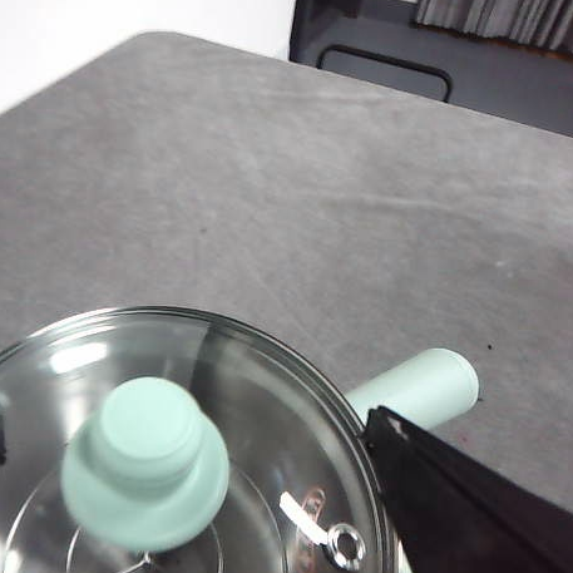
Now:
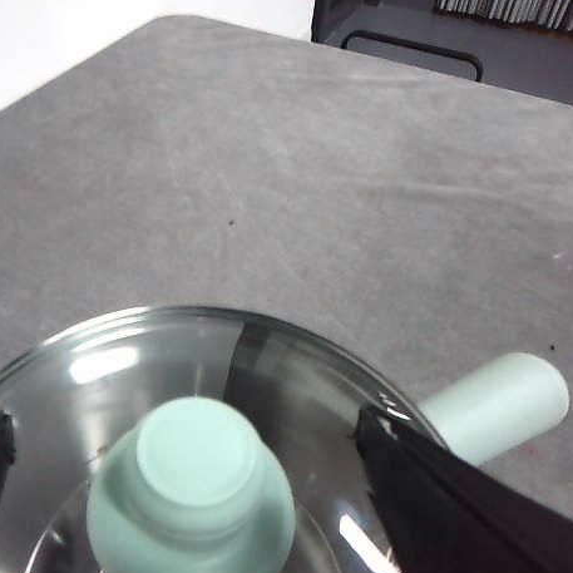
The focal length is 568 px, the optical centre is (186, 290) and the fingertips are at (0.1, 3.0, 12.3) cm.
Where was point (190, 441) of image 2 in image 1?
[143, 410]
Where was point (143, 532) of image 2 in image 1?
[107, 483]
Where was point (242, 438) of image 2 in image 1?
[184, 407]
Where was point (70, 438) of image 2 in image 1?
[51, 420]
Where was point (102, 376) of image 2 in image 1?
[78, 367]
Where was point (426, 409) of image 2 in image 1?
[356, 396]
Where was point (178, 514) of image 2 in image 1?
[133, 465]
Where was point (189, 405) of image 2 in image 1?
[143, 383]
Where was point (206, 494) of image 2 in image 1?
[155, 450]
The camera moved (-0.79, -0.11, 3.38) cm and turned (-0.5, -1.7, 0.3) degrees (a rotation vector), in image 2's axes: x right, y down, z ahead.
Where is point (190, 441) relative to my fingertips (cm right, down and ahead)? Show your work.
Match in image 1: (143, 410)
Lens distortion: small
Without the rotation = (143, 410) rotated by (0.5, 1.7, -0.3) degrees = (161, 405)
Disparity in y = 405 − 441 = -36 px
Pixels from centre = 405 − 290 = 115 px
Depth = (focal length × move down − pixels from centre × move ahead) / disparity = (568 × (-0.11) − 115 × 3.38) / (-36) = (-62.48 − 388.7) / (-36) = -451.18 / (-36) = 12.5 cm
Right of the camera = (x − centre x) × depth / focal length = (190 − 186) × 12.5 / 568 = 0.1 cm
Down from the camera = (y − centre y) × depth / focal length = (441 − 290) × 12.5 / 568 = 3.3 cm
From the fingertips = (right, down, depth) − fingertips = (0.1, 3.3, 12.5) − (0.1, 3.0, 12.3) = (0.0, 0.3, 0.2) cm
Would the fingertips close on that exact spot? yes
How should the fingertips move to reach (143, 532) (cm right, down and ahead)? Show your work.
Match in image 1: (107, 483)
Lens distortion: small
Without the rotation = (107, 483) rotated by (0.5, 1.7, -0.3) degrees = (125, 477)
Disparity in y = 477 − 532 = -55 px
Pixels from centre = 477 − 290 = 187 px
Depth = (focal length × move down − pixels from centre × move ahead) / disparity = (568 × (-0.11) − 187 × 3.38) / (-55) = (-62.48 − 632.06) / (-55) = -694.54 / (-55) = 12.6 cm
Right of the camera = (x − centre x) × depth / focal length = (143 − 186) × 12.6 / 568 = -1.0 cm
Down from the camera = (y − centre y) × depth / focal length = (532 − 290) × 12.6 / 568 = 5.4 cm
From the fingertips = (right, down, depth) − fingertips = (-1.0, 5.4, 12.6) − (0.1, 3.0, 12.3) = (-1.1, 2.4, 0.3) cm
Would the fingertips close on that exact spot? no
